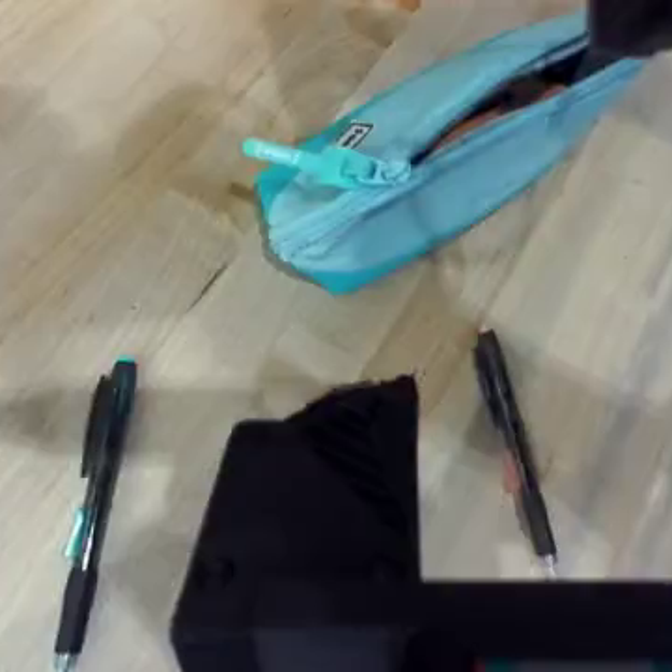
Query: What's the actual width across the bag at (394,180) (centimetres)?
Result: Something like 8.2 cm.
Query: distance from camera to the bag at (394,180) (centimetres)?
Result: 28.7 cm or so.
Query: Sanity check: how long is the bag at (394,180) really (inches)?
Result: 8.4 in or so.
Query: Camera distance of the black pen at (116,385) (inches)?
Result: Around 12.4 in.
